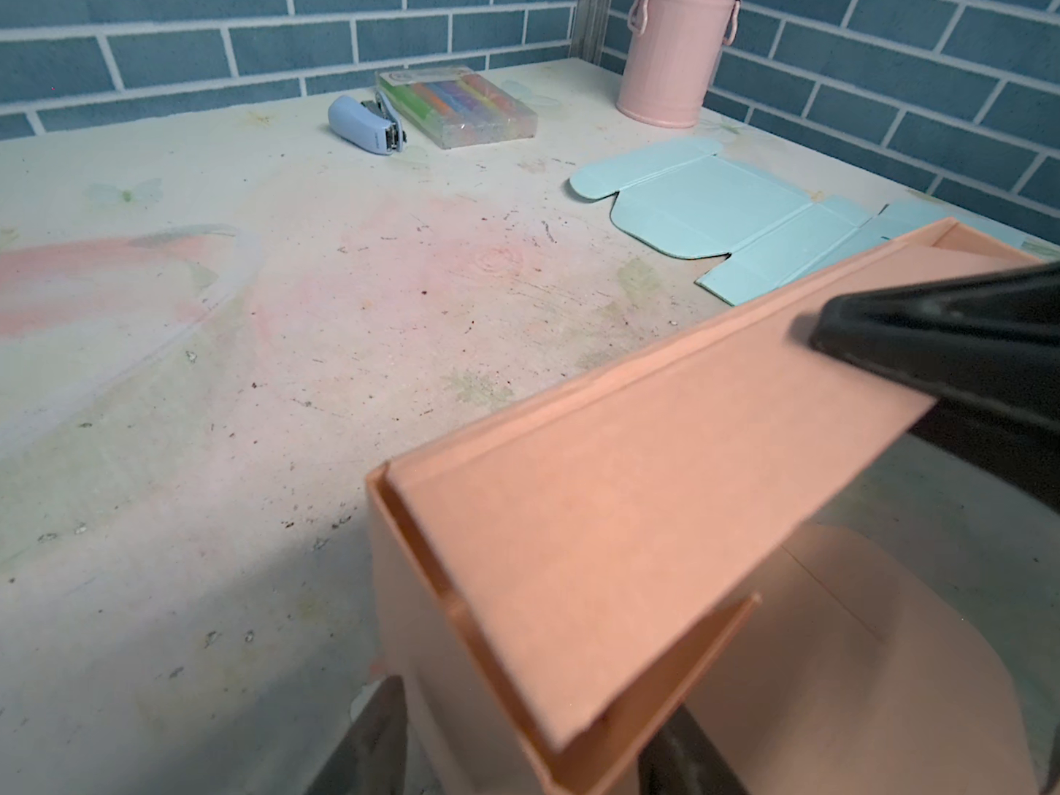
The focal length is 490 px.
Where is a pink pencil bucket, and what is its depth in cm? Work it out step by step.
Location: (685, 9)
Edges: (631, 41), (717, 56)
Apparent size = √((717 - 631)² + (56 - 41)²) = 87 px
Physical size ≈ 8.8 cm
Depth = focal length × physical size / apparent size = 490 × 8.8 / 87 = 49.6 cm
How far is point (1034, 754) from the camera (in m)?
0.156
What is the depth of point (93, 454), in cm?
19.2
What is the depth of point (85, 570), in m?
0.163
